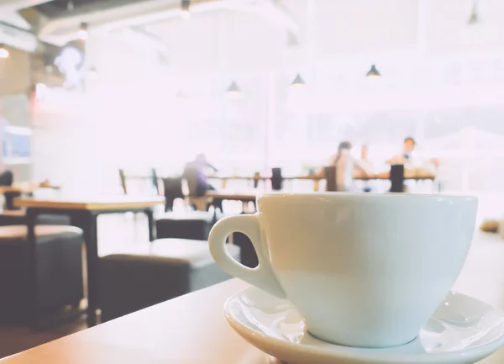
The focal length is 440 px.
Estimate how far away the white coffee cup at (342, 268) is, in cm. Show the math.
Endpoints: (208, 245), (469, 250)
Physical span ≈ 19.3 cm
Span in the image = √((469 − 208)² + (250 − 245)²) = 261 px
Distance = focal length × physical span / span in the image = 440 × 19.3 / 261 = 32.5 cm
